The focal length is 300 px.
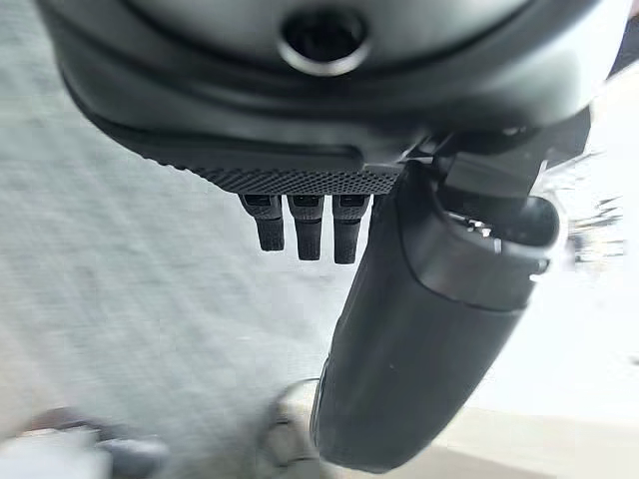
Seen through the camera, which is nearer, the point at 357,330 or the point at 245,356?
the point at 357,330

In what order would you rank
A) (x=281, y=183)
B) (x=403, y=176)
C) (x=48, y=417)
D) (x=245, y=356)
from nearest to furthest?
(x=403, y=176)
(x=281, y=183)
(x=48, y=417)
(x=245, y=356)

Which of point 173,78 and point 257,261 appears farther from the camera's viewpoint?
point 257,261

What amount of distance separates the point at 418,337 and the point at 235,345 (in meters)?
0.637

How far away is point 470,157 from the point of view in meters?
0.053

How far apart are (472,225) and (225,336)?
649 mm

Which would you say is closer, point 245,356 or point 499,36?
point 499,36

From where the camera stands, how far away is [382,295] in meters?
0.066

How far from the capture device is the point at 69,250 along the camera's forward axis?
20.65 inches

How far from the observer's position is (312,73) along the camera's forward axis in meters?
0.044

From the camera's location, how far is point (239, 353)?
63.2 cm

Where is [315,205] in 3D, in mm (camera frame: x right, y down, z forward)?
(-8, -19, 123)

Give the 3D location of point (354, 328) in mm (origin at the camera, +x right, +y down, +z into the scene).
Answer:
(5, 19, 75)

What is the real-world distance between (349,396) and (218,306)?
0.609 metres

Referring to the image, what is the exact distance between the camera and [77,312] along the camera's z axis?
1.678 ft

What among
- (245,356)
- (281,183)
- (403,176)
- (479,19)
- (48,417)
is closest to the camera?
(479,19)

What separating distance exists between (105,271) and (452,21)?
66.7 cm

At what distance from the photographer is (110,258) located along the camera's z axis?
0.552 meters

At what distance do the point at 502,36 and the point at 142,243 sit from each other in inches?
26.44

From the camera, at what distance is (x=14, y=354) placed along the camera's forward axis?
459 mm

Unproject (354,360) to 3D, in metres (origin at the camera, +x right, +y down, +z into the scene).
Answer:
(0.005, 0.028, 0.076)

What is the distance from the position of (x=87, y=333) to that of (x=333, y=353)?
2.004 ft

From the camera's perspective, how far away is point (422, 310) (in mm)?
62
